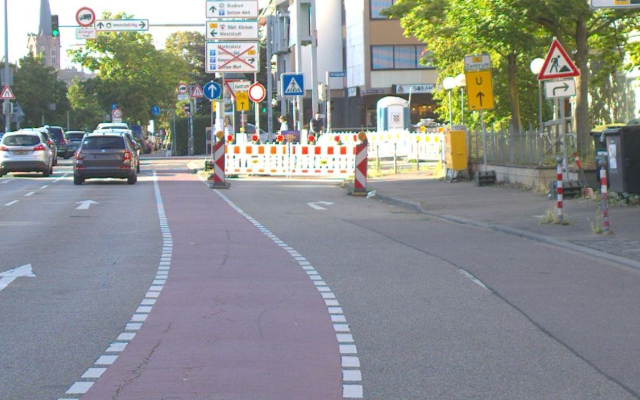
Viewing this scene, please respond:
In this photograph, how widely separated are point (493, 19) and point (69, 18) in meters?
31.5

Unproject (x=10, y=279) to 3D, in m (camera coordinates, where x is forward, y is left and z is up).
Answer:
(19.05, 3.04, -0.78)

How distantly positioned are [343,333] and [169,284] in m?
4.39

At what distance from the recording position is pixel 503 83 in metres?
44.3

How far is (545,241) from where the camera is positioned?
82.8 ft

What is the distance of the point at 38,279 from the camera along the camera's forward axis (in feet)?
63.0

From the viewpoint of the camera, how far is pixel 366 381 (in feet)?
38.5

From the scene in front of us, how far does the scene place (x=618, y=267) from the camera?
20.5m

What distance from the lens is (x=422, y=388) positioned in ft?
37.6

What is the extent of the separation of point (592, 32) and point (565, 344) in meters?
29.0

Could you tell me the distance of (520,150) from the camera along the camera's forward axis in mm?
45334

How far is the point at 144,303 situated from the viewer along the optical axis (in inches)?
653

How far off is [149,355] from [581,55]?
24.4 meters

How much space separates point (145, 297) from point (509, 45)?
33.7m

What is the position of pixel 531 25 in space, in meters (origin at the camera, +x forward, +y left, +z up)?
(41.09, -4.46, 3.64)

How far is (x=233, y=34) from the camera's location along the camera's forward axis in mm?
70454

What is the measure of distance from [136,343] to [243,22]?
57309 mm

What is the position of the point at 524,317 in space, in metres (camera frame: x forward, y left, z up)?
(15.72, -1.64, -0.93)
